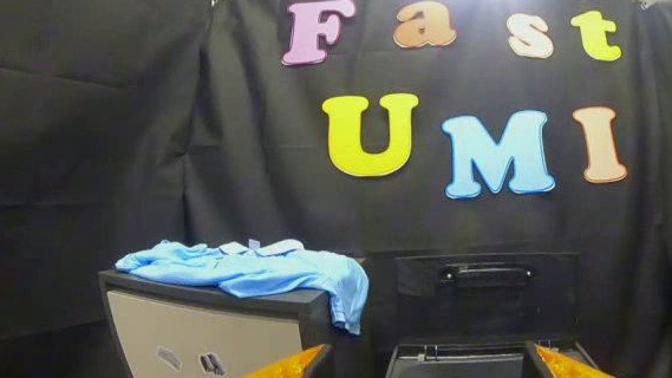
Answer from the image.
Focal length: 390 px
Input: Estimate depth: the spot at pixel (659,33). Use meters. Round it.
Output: Estimated at 0.98 meters.
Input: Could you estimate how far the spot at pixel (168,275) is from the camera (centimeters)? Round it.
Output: 50 centimeters.
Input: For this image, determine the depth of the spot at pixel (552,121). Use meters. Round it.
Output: Depth: 1.10 meters.
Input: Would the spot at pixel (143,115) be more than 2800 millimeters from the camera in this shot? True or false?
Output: false
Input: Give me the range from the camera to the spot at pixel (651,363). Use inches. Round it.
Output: Close to 34 inches.
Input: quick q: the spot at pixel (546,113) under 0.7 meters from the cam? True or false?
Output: false
